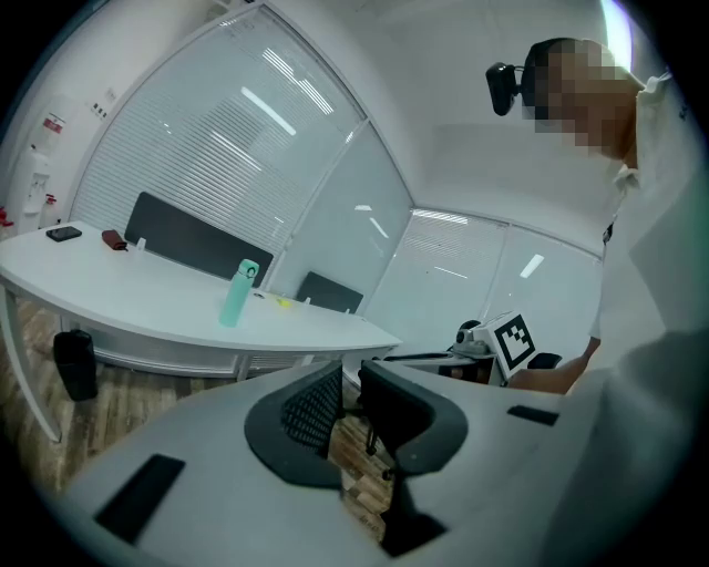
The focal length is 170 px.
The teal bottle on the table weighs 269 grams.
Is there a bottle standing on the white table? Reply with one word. Yes
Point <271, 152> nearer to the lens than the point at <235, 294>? No
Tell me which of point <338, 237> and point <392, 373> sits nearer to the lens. Point <392, 373>
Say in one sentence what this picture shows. A fisheye view from a gripper shows an office with white tables, glass partitions with blinds, and a person in a white shirt standing on the right.
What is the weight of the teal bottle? 269 grams
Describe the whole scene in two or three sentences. The camera looks past two dark gripper fingers into an office with glass partitions and a wood-look floor. On the left, a long white table holds a teal bottle and a few small items, with a dark bin on the floor below. On the right, a person in a white shirt with a pixelated face wears a dark device on the head, near a white object with a black-and-white square marker.
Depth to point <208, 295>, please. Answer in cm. 56.2 cm
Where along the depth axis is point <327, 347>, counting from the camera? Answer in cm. 74.5 cm
